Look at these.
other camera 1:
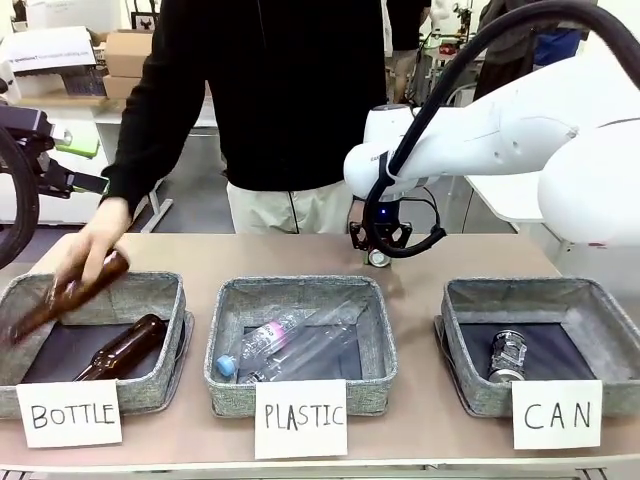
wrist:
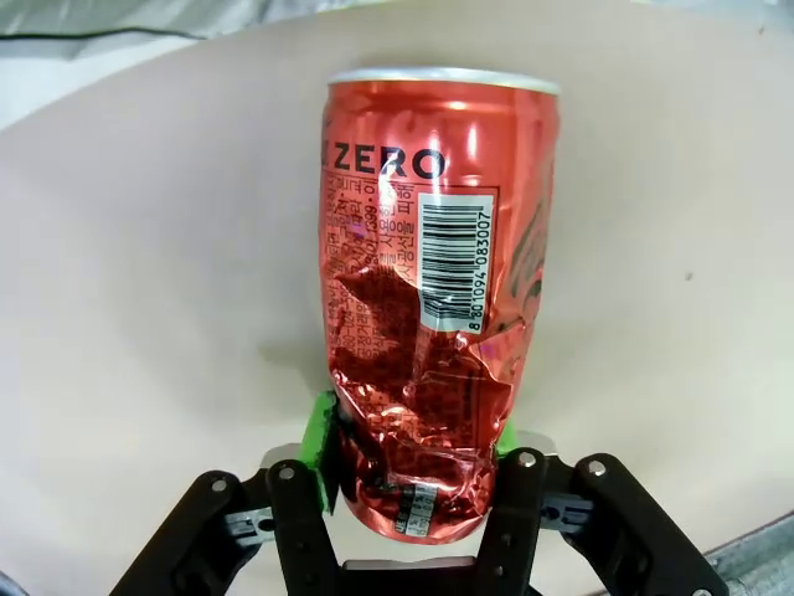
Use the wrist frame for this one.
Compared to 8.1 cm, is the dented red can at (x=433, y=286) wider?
No
